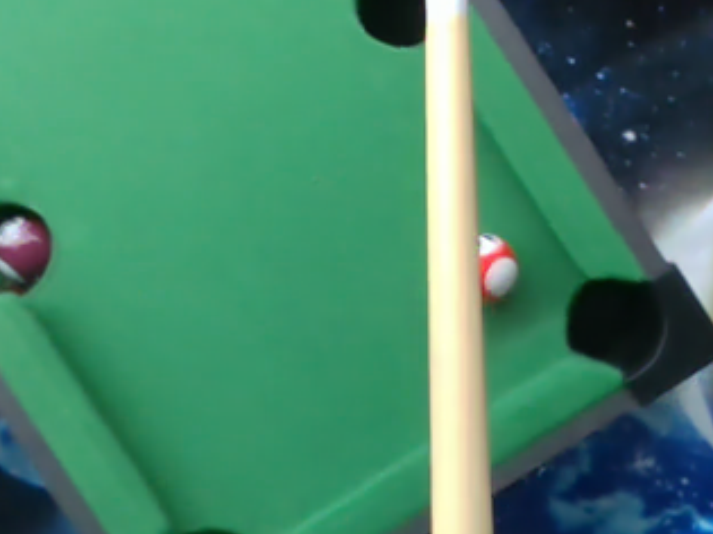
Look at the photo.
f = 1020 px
(1) What's the straight distance from point (530, 354) over to point (28, 512) (cm)?
Solution: 22.5
(2) What's the straight distance from point (700, 19) over to point (139, 320) (cm)?
Solution: 25.8
(3) What's the straight distance from point (641, 26) over to point (299, 451) (cm)?
Solution: 22.4
